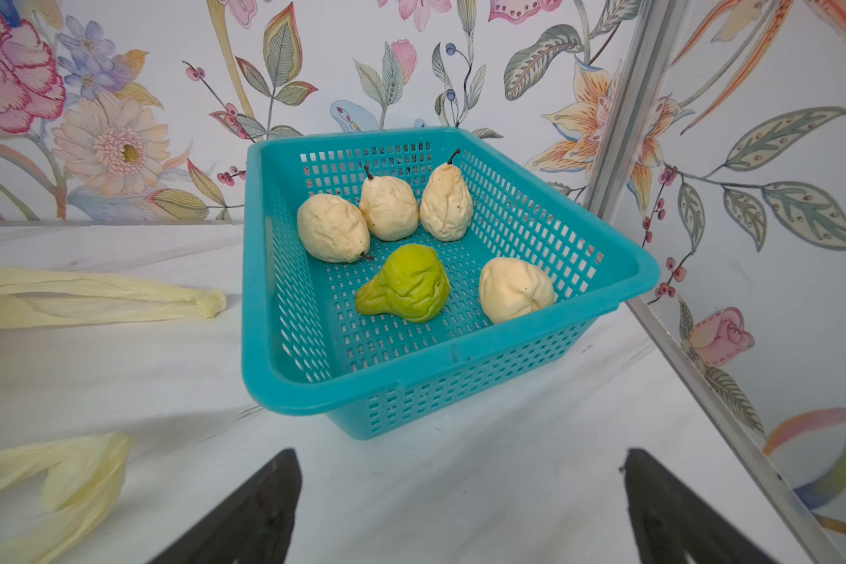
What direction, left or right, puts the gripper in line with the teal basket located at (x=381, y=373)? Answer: left
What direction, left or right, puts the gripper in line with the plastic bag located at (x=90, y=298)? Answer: left
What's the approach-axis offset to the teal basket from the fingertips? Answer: 2.1 inches
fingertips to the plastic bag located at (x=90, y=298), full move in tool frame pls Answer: left: 13.9 inches / down: 2.5 inches / forward: 8.1 inches
